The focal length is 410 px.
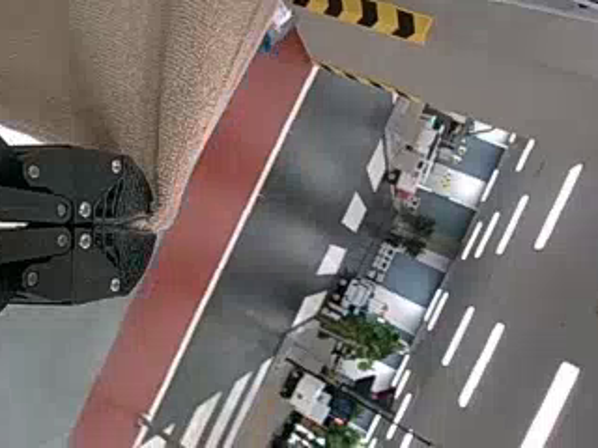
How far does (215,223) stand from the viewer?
2.662 meters

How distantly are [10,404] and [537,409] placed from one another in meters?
3.882

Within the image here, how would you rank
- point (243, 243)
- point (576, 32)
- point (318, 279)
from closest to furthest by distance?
1. point (576, 32)
2. point (243, 243)
3. point (318, 279)

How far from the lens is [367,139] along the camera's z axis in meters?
5.637

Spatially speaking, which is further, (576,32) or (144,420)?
(144,420)

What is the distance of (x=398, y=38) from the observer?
6.605 ft

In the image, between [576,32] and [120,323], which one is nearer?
[576,32]

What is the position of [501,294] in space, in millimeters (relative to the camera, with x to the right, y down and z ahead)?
(3134, 1086, 6309)

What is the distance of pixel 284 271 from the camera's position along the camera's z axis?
184.91 inches

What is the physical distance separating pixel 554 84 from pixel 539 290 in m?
3.818

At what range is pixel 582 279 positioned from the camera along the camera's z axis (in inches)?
153.29

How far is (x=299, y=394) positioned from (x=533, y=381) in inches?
175.70

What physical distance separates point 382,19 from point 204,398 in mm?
3597

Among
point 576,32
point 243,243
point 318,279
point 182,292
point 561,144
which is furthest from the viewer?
point 318,279

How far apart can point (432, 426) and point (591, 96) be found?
6.092 meters

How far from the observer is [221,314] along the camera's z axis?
3.439 m

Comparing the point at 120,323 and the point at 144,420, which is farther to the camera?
the point at 144,420

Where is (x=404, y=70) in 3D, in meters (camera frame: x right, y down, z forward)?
(0.594, -0.871, 2.290)

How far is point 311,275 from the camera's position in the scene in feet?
19.954

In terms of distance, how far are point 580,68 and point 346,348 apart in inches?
289.28

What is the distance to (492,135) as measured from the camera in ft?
39.087

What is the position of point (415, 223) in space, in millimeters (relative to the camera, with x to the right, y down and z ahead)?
(3705, -29, 12975)

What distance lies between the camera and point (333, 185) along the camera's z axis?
16.380ft
